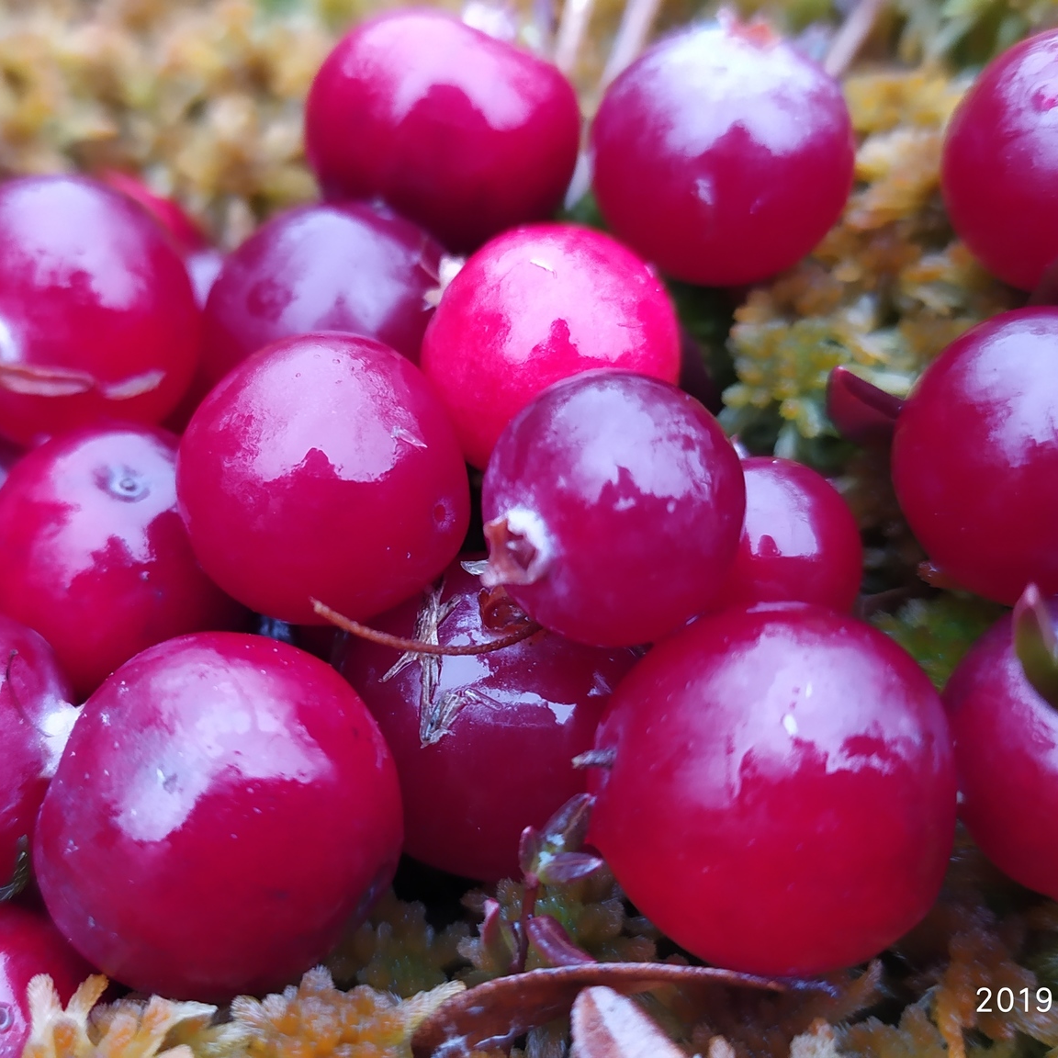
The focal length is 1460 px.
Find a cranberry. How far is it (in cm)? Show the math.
Pixel: (216, 817)
Edge pixels: (99, 964), (332, 670)
Span in pixels = √((332 - 99)² + (964 - 670)²) = 375 px
Actual span ≈ 1.5 cm
Distance = focal length · actual span / span in pixels = 1460 · 1.5 / 375 = 5.8 cm
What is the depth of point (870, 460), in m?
0.075
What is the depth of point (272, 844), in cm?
5.7
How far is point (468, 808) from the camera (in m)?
0.064
